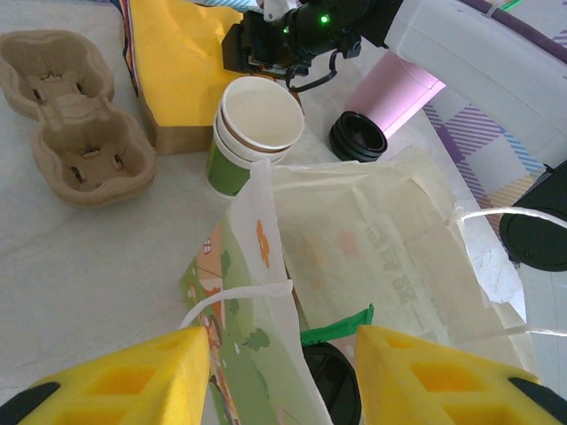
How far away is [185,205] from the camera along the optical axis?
1.408 ft

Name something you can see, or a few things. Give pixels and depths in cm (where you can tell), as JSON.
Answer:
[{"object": "green strip", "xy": [342, 324]}, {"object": "black lid", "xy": [358, 137], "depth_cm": 56.4}]

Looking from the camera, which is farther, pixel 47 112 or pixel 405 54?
pixel 47 112

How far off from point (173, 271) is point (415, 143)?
1.660 feet

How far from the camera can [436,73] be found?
30.1cm

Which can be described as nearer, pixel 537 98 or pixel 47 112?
pixel 537 98

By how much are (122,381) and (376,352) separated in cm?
5.3

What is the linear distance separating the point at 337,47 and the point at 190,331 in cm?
34.6

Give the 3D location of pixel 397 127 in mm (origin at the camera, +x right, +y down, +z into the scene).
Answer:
(196, -148, 604)

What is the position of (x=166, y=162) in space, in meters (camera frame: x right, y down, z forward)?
(-0.149, -0.063, 0.442)

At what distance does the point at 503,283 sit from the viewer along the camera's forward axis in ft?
1.98

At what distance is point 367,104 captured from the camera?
57.8cm

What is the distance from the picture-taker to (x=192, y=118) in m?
0.44

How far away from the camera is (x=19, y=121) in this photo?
39.0cm

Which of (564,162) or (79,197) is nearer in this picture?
(564,162)

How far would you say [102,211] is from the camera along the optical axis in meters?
0.39

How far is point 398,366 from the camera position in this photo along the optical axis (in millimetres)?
67

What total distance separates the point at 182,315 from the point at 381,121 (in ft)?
1.42
